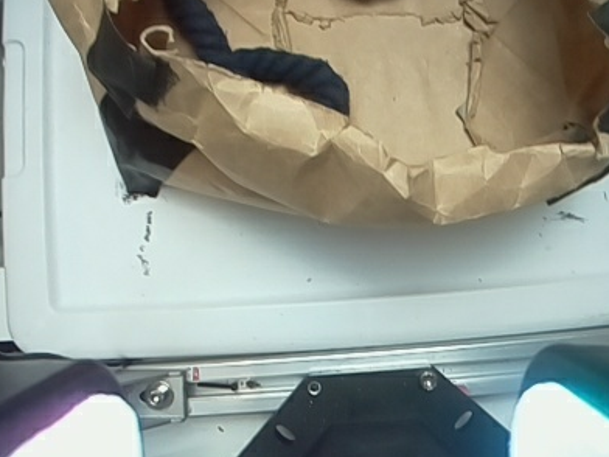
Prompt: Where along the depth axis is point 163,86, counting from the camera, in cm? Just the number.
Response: 18

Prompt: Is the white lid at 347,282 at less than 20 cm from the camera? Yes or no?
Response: no

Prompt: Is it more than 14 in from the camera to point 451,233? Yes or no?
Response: no

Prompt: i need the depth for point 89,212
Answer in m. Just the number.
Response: 0.29

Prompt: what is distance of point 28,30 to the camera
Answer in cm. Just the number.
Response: 30

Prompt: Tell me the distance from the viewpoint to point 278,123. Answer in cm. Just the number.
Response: 17

